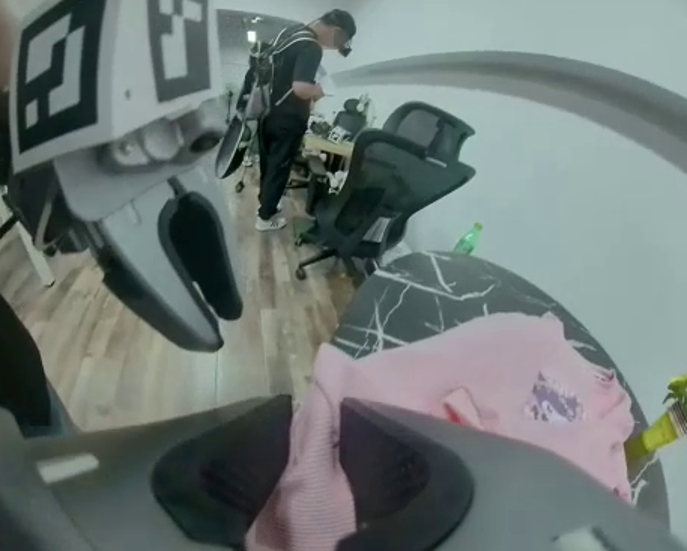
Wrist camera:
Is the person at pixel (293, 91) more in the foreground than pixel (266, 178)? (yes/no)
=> Yes
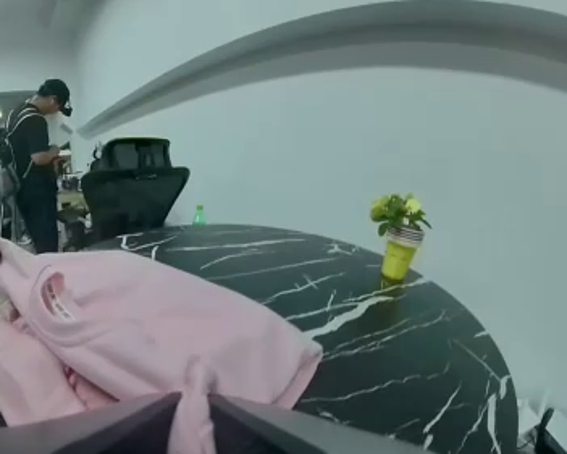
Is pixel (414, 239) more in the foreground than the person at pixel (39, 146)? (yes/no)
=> Yes
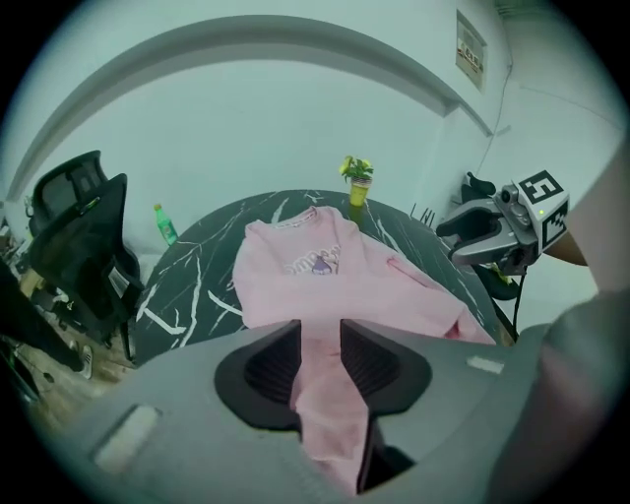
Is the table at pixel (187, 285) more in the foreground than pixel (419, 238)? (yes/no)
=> Yes
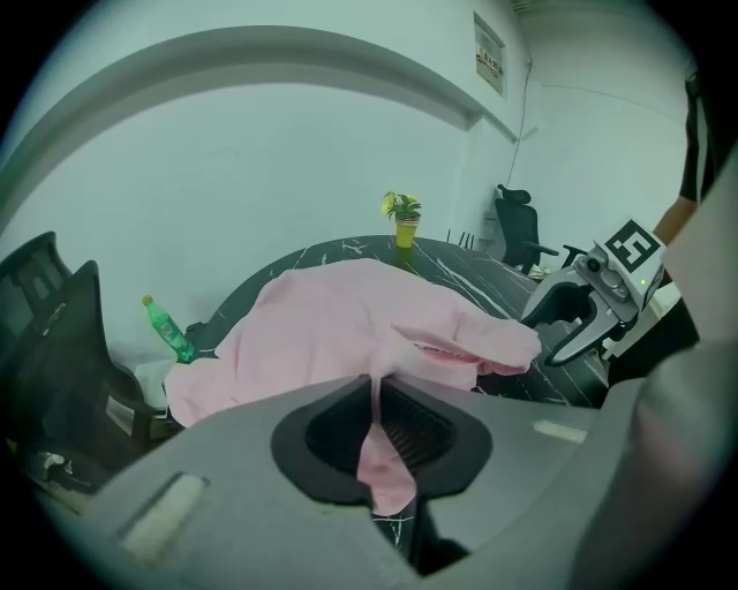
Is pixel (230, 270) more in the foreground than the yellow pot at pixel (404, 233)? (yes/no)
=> No
